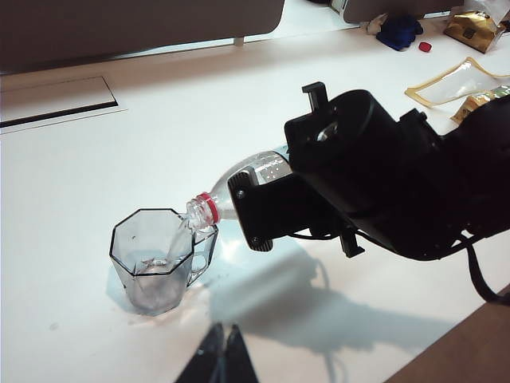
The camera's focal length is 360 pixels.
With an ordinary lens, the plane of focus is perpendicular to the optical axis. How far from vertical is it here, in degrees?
48

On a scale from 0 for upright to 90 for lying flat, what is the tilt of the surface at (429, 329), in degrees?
90

